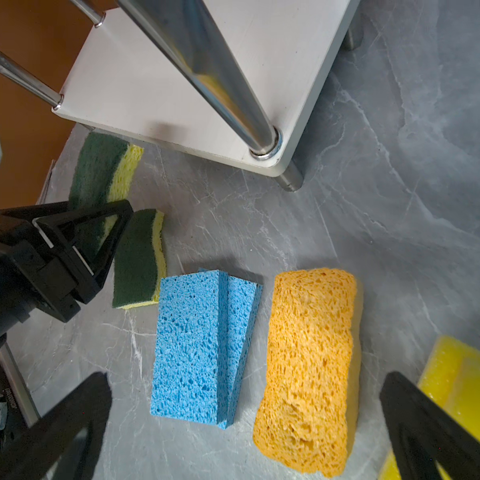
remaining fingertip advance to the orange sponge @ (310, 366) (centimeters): 5.0
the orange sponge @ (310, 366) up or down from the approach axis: down
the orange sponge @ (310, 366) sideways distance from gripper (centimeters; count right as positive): 3.9
